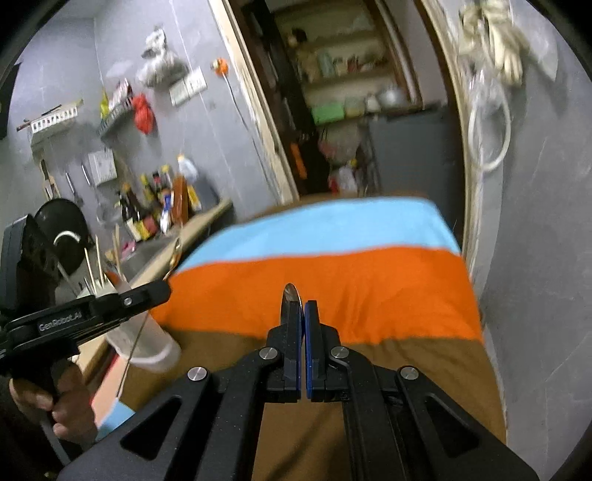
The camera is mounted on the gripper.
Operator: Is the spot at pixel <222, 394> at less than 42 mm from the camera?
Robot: no
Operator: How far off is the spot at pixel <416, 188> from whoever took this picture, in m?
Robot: about 1.020 m
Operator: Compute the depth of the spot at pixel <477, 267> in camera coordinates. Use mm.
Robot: about 778 mm
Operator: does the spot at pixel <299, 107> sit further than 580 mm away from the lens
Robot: yes
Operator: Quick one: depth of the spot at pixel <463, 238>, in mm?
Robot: about 793 mm
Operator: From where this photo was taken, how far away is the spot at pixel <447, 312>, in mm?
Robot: about 204 mm
